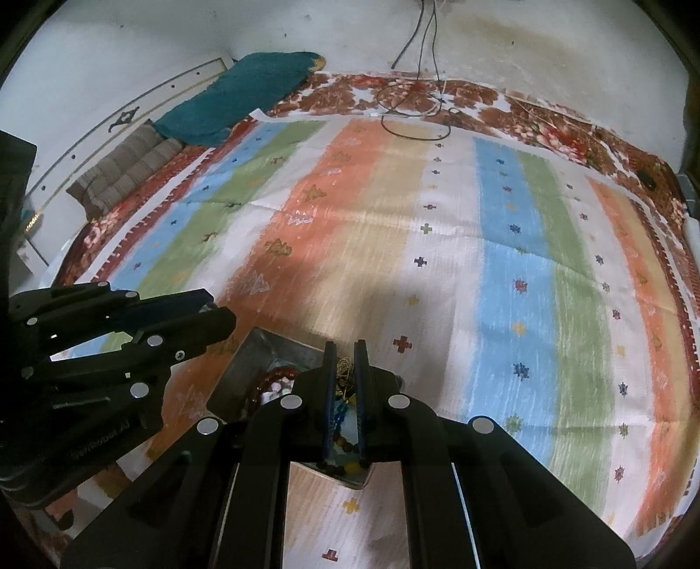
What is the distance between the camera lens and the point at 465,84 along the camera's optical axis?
0.663m

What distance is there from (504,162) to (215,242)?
1.956 ft

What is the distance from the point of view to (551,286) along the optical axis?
293 mm

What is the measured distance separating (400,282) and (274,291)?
0.506 ft

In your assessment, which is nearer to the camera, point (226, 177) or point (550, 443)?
point (550, 443)

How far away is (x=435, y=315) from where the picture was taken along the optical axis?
0.290 meters

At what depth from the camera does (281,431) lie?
66mm

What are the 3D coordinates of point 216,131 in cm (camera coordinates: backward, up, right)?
(-63.8, 46.3, -39.8)

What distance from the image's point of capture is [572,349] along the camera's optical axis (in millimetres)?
241

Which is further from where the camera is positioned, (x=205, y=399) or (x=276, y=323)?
(x=276, y=323)

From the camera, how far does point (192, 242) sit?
1.300 feet

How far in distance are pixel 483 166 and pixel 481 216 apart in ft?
0.580

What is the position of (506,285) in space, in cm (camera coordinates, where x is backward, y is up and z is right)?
(-30.0, 0.1, 19.9)

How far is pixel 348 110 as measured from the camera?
26.35 inches

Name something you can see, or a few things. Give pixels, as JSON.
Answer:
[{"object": "thin tangled chain", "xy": [344, 372]}]

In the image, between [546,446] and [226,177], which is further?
[226,177]

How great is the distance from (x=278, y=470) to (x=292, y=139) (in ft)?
2.225

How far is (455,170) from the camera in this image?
0.454 metres
